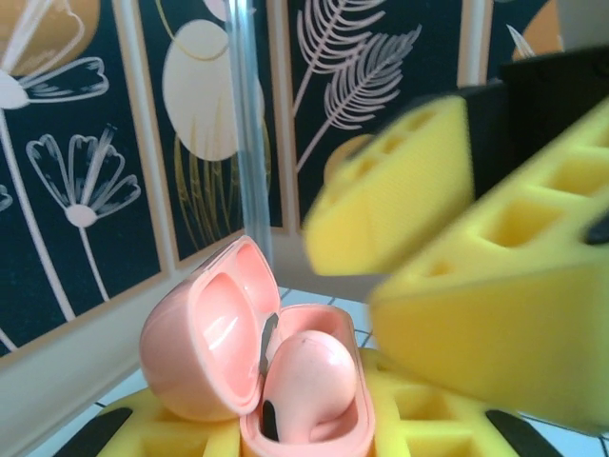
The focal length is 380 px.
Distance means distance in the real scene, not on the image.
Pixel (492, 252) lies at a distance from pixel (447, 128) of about 5.8 centimeters.
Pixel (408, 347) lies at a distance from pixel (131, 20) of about 63.6 centimeters.
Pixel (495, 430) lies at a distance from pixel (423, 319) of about 1.9 centimeters.
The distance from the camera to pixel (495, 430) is 5.7 centimeters.
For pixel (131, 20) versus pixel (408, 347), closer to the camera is pixel (408, 347).
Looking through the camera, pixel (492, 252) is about 6.0 centimeters away.
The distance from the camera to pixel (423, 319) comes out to 6.4 centimeters.
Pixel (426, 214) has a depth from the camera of 11.3 centimeters.
